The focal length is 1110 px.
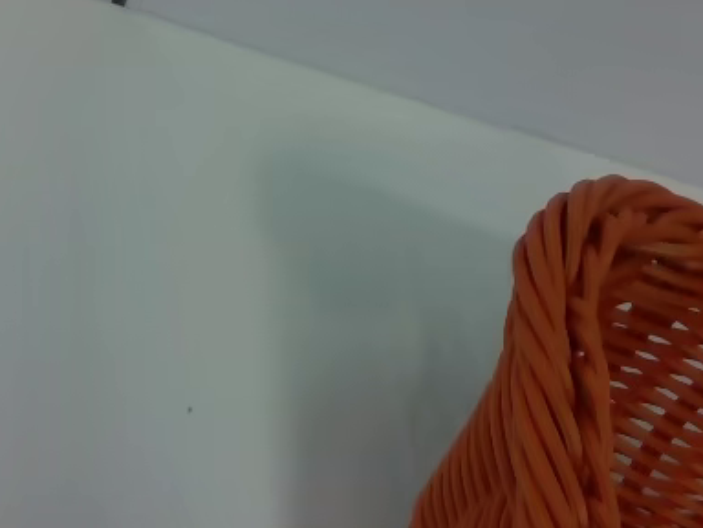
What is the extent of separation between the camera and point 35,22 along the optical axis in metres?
0.321

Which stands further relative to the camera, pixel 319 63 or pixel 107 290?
pixel 319 63

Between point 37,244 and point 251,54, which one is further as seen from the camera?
point 251,54

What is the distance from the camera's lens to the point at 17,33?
1.032 feet

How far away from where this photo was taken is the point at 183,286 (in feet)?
0.967

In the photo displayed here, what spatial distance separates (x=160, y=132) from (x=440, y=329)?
0.102 metres

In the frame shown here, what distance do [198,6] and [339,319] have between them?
11.0 cm

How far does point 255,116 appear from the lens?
0.350 m

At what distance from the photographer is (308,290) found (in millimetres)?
319

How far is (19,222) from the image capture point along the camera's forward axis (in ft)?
0.911

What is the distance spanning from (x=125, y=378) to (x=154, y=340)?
1.5cm

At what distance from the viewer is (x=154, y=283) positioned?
29.0cm

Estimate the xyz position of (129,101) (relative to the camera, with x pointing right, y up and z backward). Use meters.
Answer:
(-0.064, 0.047, -0.323)

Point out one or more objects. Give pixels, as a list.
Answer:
- basket (546, 497)

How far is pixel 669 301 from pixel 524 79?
0.471ft

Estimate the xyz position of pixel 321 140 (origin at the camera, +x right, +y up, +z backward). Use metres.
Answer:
(-0.010, 0.040, -0.360)

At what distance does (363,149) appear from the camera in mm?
370

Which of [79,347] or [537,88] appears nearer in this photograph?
[79,347]
